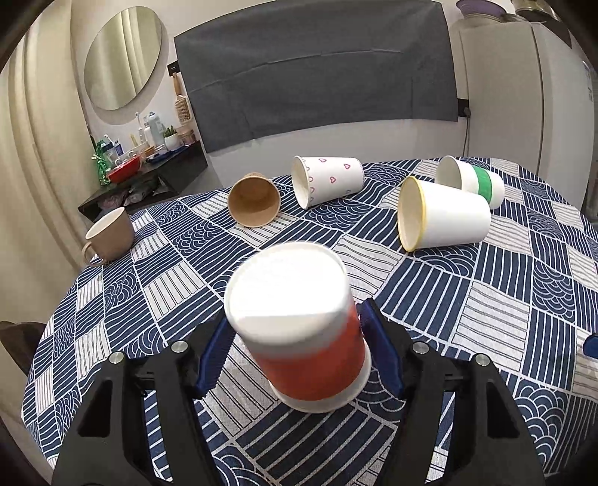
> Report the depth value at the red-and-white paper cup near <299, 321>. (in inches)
3.1
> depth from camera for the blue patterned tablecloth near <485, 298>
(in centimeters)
15.1
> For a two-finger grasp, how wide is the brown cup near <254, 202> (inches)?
2.8
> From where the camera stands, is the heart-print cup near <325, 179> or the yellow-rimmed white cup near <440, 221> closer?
yellow-rimmed white cup
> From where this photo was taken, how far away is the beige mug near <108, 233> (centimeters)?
29.4
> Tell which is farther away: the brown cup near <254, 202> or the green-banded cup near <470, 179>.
brown cup
